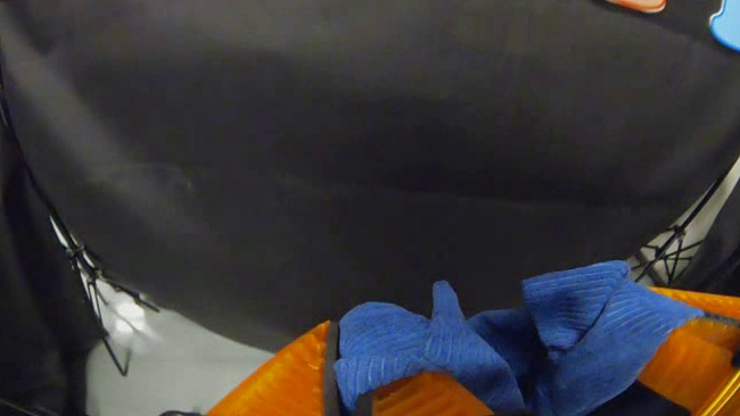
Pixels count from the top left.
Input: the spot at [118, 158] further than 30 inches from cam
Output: No.
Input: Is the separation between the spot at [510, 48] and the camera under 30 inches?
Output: Yes.
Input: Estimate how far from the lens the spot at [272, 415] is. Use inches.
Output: 3.4
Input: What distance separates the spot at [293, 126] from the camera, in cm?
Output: 46.4
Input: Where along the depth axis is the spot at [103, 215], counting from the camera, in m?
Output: 0.570
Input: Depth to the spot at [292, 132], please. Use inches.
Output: 18.5
